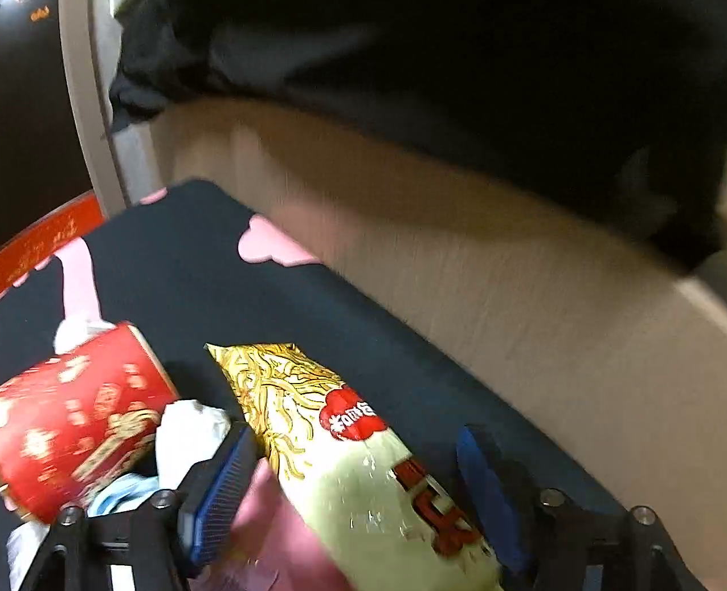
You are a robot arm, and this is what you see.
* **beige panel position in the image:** <501, 268>
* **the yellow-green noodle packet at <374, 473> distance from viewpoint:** 100 mm
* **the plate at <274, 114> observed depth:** plate not visible
